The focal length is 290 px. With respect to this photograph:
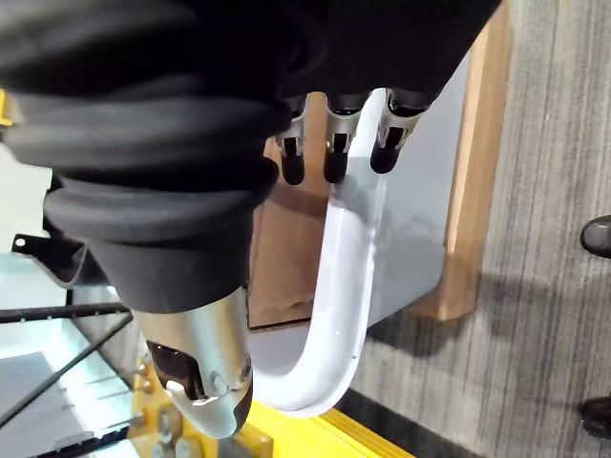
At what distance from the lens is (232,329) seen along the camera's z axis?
7.2 cm

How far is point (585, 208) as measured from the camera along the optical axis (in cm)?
45.4

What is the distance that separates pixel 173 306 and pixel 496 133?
650 millimetres

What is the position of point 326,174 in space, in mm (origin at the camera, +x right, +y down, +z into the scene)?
(17, -40, 178)

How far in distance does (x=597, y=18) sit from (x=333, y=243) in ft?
2.155

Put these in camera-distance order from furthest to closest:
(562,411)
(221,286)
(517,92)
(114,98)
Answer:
1. (517,92)
2. (562,411)
3. (221,286)
4. (114,98)

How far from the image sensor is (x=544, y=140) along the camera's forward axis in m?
0.495

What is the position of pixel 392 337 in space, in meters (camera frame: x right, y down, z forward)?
(0.205, 0.215, 0.628)

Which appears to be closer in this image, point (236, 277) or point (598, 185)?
point (236, 277)

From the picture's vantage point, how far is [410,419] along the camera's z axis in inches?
23.21

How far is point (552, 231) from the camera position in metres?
0.478

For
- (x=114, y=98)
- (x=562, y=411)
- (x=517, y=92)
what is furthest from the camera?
(x=517, y=92)

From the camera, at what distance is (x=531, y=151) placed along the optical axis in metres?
0.505

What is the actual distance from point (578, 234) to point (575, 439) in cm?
32.1

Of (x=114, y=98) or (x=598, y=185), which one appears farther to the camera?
(x=598, y=185)

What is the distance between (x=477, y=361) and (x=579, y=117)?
1.467 ft

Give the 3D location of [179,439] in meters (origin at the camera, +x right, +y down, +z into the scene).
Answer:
(-0.287, 0.486, 0.692)

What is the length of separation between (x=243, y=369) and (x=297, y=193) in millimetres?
168

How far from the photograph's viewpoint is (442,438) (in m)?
0.548

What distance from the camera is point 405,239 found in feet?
0.922

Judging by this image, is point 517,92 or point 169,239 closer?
point 169,239

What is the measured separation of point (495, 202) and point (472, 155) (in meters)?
0.106

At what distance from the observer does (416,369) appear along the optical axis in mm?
590
